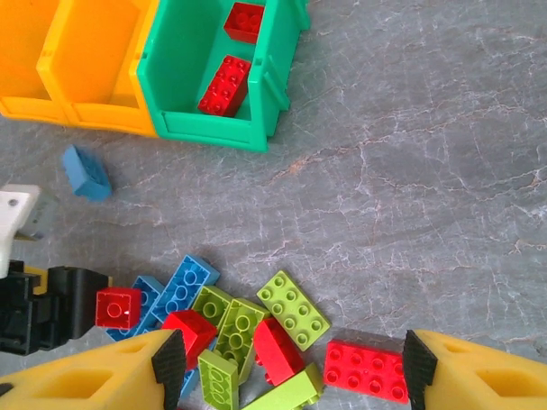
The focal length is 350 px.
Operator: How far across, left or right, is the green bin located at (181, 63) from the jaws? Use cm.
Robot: 11.1 centimeters to the left
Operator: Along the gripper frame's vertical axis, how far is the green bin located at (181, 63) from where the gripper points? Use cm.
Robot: 5.4 centimeters up
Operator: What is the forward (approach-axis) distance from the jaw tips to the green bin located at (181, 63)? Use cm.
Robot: 31.2 centimeters
